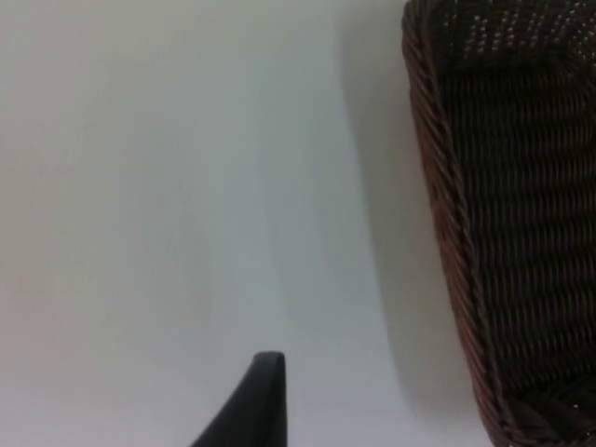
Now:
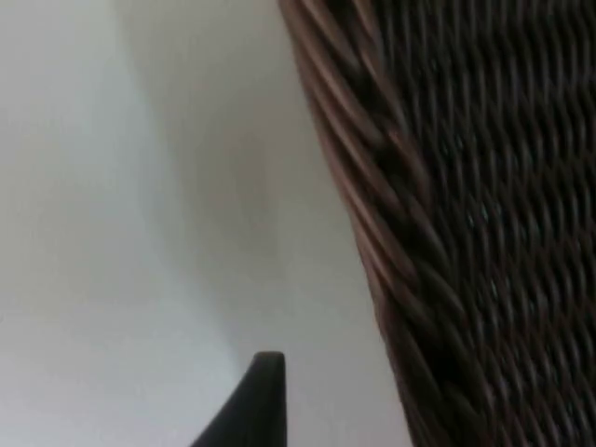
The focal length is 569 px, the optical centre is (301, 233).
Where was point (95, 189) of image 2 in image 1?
[334, 158]
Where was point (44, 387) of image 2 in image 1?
[305, 224]
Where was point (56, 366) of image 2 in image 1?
[311, 218]
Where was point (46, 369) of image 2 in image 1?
[307, 218]
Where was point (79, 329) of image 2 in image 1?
[321, 206]
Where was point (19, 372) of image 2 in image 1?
[298, 216]
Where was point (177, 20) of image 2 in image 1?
[371, 106]
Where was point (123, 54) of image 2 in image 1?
[350, 114]
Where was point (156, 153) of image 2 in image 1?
[357, 150]
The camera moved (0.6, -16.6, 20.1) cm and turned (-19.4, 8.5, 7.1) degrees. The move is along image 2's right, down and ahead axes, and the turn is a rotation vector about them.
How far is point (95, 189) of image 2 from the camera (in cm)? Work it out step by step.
Match in image 1: (334, 158)
Lens distortion: small
Corrected for the turn = (334, 158) rotated by (19.4, -8.5, -7.1) degrees = (224, -55)
Parallax in y = -55 - 189 = -244 px
Pixels from centre = -55 - 233 = -288 px
Depth = (focal length × move down - pixels from centre × move ahead) / parallax = (569 × (-16.6) - (-288) × 20.1) / (-244) = (-9445.4 - (-5788.8)) / (-244) = -3656.6 / (-244) = 15.0 cm
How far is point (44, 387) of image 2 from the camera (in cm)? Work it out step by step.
Match in image 1: (305, 224)
Lens distortion: small
Corrected for the turn = (305, 224) rotated by (19.4, -8.5, -7.1) degrees = (203, 26)
Parallax in y = 26 - 387 = -361 px
Pixels from centre = 26 - 233 = -207 px
Depth = (focal length × move down - pixels from centre × move ahead) / parallax = (569 × (-16.6) - (-207) × 20.1) / (-361) = (-9445.4 - (-4160.7)) / (-361) = -5284.7 / (-361) = 14.6 cm
